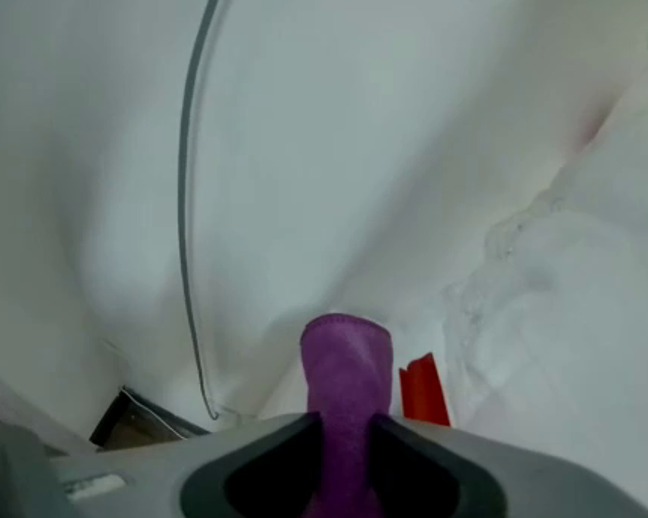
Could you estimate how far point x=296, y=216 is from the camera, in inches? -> 7.0 in.
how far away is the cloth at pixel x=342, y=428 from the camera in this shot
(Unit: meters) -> 0.085 m.
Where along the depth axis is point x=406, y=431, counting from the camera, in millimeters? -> 71 mm.
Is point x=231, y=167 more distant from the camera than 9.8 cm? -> Yep.
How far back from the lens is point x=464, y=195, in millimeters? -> 141 mm.
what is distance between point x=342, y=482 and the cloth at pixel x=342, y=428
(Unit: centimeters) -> 2.8 cm.
